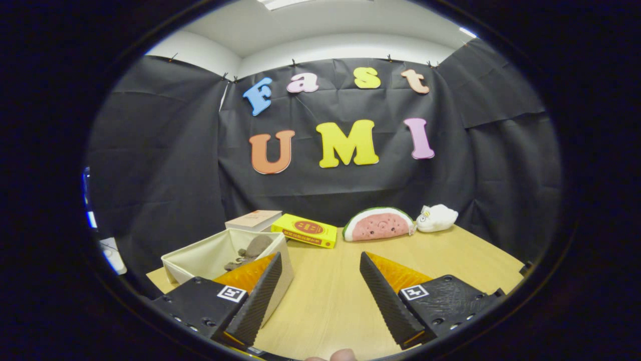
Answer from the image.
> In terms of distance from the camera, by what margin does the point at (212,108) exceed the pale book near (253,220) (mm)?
approx. 229 mm
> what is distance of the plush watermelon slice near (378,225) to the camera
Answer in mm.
approx. 602 mm
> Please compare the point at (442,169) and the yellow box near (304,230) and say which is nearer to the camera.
the yellow box near (304,230)
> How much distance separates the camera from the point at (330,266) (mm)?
approx. 443 mm
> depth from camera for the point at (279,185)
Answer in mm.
approx. 989 mm
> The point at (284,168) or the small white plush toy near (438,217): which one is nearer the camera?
the small white plush toy near (438,217)
